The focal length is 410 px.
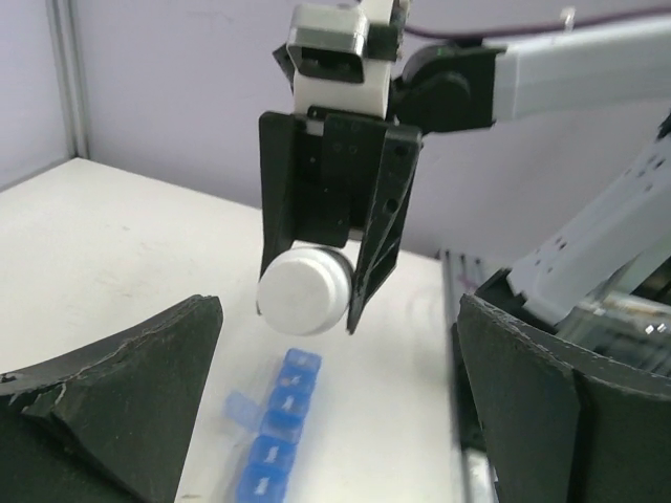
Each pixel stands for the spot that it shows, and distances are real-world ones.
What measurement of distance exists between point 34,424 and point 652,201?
42.8 cm

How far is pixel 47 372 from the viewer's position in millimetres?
77

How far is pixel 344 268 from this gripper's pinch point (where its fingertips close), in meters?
0.086

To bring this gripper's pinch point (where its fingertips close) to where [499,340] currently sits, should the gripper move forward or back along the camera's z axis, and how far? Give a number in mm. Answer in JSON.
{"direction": "back", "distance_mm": 40}

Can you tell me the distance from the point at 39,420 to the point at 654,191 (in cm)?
42.8

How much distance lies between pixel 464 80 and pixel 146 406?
0.292 m

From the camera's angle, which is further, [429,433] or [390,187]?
[429,433]

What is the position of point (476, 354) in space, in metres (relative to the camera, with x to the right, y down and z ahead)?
(0.044, 0.031, 0.128)

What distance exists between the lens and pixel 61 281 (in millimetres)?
503

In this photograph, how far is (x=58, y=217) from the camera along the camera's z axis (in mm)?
603

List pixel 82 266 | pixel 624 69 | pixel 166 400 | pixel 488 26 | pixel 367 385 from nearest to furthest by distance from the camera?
pixel 166 400, pixel 624 69, pixel 367 385, pixel 82 266, pixel 488 26

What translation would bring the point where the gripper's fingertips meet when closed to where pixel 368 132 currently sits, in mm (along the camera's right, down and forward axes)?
(20, -94, 104)

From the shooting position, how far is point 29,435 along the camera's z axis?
0.199 ft

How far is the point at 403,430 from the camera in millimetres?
439

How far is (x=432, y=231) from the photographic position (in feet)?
2.535

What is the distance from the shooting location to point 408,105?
11.80 inches

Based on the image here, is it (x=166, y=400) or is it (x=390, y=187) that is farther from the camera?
(x=390, y=187)

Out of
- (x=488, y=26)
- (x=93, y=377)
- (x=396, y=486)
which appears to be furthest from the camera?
(x=488, y=26)

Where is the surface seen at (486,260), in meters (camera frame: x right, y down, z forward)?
(0.289, 0.009, 0.784)

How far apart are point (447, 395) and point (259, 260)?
0.327 meters

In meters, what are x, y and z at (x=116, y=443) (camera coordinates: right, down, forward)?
(-0.045, 0.039, 0.084)

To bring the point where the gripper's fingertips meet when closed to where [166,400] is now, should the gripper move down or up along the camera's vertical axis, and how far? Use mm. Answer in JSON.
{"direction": "down", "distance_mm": 20}

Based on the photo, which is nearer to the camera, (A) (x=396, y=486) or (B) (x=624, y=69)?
(B) (x=624, y=69)

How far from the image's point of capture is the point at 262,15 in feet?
2.086

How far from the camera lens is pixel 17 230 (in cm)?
56.1

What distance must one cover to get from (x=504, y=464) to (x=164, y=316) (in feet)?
0.331

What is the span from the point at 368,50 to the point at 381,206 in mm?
88
